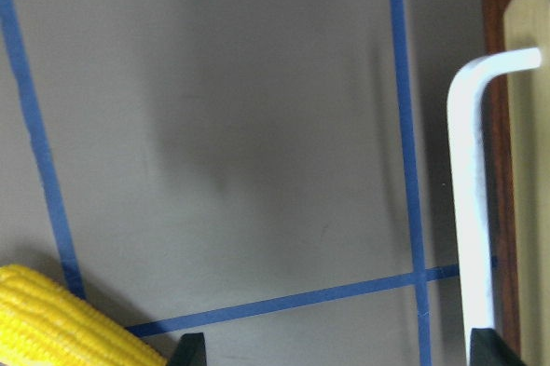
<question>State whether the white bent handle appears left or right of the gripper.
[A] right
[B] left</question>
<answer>[A]</answer>
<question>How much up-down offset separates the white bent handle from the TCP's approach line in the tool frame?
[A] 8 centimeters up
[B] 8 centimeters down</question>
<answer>[A]</answer>
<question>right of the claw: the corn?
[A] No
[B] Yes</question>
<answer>[A]</answer>
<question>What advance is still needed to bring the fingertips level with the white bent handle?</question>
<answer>1 centimeter</answer>
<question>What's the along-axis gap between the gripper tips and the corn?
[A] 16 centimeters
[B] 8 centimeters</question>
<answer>[B]</answer>
